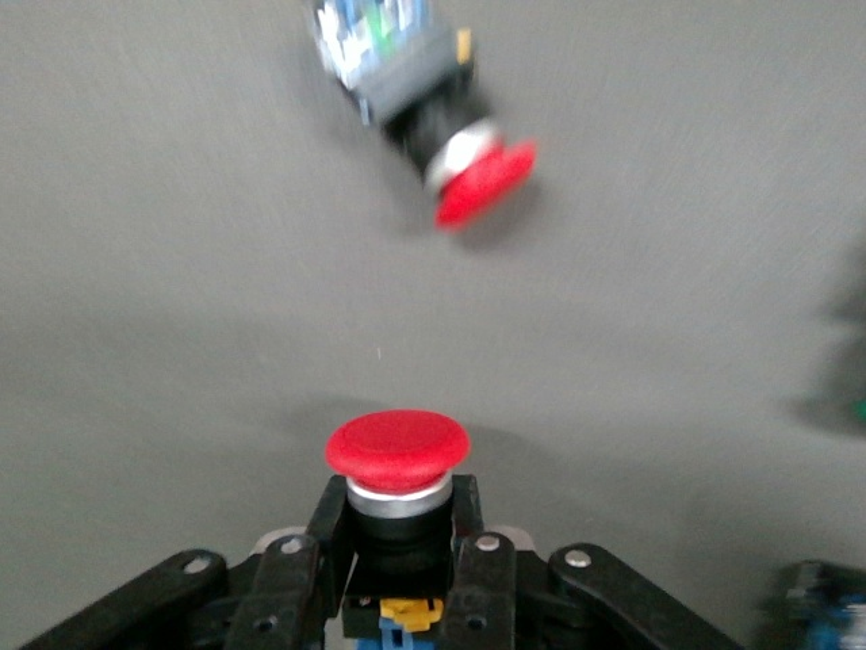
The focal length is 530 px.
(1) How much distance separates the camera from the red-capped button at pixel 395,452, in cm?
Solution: 13.2 cm.
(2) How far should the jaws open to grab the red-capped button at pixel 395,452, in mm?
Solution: 37 mm.
